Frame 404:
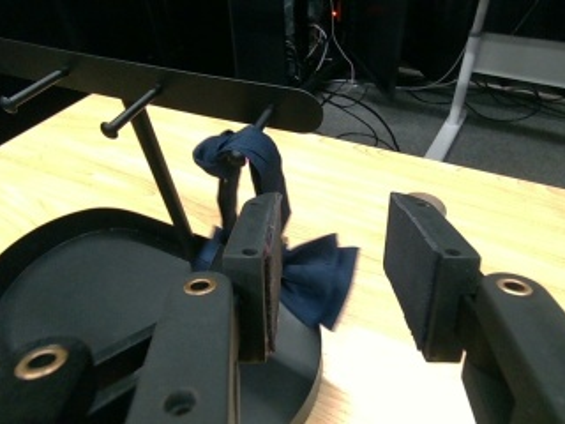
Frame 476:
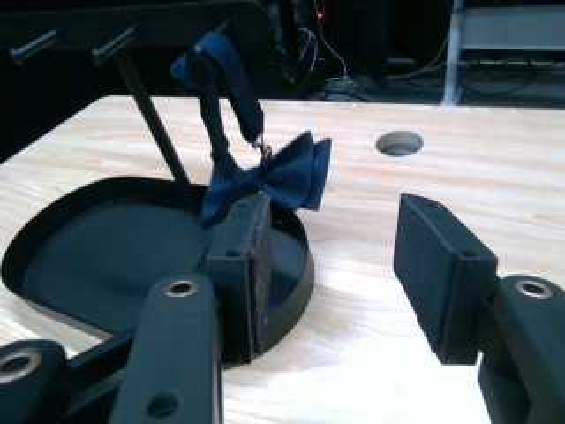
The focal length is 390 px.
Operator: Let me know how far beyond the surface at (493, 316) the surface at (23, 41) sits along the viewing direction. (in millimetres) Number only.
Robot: 228
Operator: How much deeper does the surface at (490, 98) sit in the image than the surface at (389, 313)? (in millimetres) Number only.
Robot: 1312
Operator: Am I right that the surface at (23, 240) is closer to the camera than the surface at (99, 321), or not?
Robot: No.
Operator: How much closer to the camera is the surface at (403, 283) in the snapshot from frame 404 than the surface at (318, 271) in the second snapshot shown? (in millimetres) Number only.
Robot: 212
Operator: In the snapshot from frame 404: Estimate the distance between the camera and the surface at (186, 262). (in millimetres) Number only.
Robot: 354
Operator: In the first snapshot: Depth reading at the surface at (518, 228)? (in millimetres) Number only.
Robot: 347
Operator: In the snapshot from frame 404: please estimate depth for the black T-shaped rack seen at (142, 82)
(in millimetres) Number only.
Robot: 211
